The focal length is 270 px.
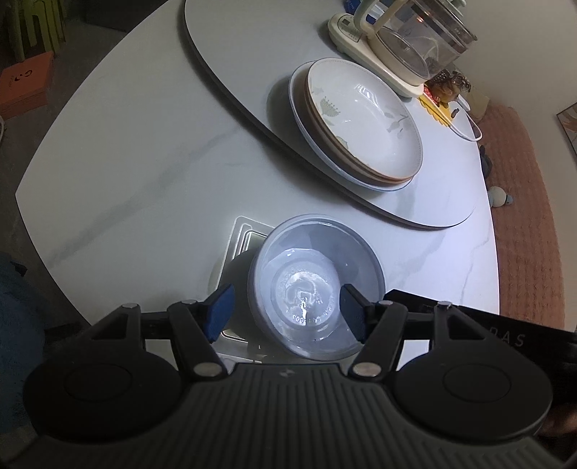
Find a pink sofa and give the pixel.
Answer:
[530, 216]

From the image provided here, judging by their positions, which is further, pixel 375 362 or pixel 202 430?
pixel 375 362

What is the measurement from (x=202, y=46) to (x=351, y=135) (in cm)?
23.2

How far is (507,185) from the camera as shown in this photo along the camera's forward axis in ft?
4.237

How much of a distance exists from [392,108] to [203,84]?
0.266 m

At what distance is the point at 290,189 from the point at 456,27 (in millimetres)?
393

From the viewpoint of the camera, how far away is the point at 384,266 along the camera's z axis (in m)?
0.333

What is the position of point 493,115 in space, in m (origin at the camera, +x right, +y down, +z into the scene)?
(1.546, -0.836, 1.485)

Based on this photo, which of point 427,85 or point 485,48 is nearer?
point 427,85

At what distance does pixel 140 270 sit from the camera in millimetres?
212

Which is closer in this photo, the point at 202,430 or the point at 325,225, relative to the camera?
the point at 202,430

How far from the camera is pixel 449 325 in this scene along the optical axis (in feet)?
0.274

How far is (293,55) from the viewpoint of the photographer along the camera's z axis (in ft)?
1.174

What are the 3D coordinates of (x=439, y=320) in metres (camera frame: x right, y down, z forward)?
(0.055, 0.034, 0.084)

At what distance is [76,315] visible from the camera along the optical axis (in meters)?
0.172

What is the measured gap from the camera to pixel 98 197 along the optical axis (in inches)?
8.24

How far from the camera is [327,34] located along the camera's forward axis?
1.406 feet

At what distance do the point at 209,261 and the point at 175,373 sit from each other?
0.192m

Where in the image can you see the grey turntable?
(230,61)
